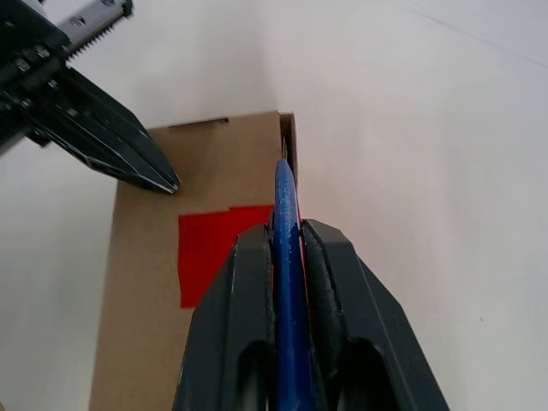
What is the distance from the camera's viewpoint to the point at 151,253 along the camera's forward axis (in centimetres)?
14.8

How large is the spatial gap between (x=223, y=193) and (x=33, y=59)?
0.095 metres

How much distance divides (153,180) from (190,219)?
0.024m

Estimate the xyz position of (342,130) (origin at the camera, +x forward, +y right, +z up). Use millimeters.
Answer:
(246, 55, 54)

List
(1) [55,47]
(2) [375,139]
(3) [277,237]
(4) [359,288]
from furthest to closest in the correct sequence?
(2) [375,139] > (1) [55,47] > (3) [277,237] > (4) [359,288]

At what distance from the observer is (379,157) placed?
235mm

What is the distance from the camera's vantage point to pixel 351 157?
0.238 meters

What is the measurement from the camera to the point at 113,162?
14.4cm

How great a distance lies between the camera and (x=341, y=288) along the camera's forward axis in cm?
6.4

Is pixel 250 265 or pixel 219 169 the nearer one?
pixel 250 265

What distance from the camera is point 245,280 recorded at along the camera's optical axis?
6.7cm

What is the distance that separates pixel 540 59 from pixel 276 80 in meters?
0.199

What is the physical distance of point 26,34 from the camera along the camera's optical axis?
13.5cm

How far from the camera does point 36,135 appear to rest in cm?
15.4

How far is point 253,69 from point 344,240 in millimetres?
236

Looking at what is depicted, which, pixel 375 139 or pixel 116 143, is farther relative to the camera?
pixel 375 139

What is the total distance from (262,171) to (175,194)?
0.042 m

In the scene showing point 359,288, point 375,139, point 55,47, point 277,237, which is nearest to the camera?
point 359,288

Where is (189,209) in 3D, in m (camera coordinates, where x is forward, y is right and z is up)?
(0.153, -0.035, -0.002)

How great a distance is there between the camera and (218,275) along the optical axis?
7.1 centimetres

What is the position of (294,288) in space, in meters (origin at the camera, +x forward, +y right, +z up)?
(0.074, 0.006, -0.018)

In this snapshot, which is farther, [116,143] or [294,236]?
[116,143]

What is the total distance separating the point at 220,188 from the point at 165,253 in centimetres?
3.7
